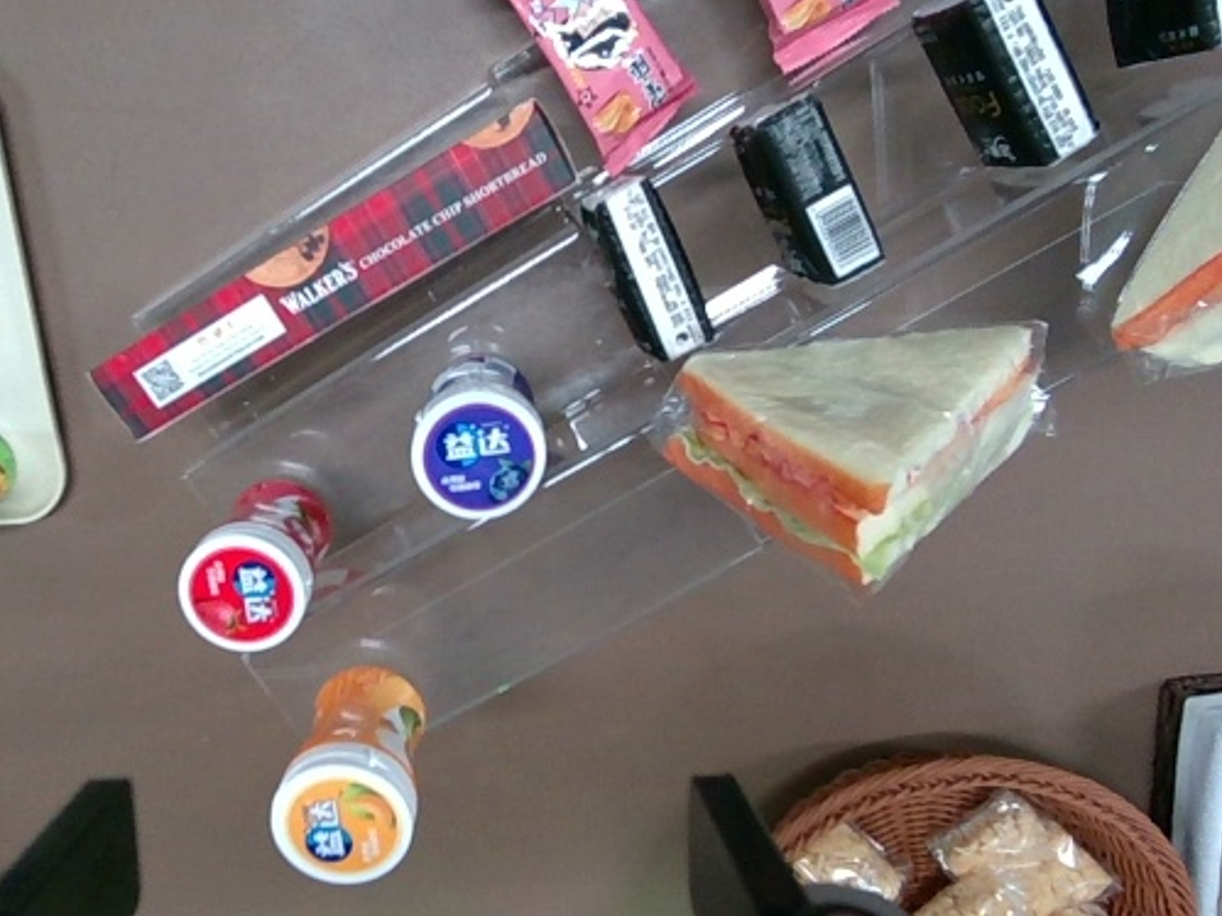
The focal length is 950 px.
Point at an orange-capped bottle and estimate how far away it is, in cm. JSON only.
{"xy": [351, 792], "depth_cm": 35.7}
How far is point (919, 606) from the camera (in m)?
0.58
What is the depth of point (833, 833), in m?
0.58
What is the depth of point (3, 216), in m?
0.52
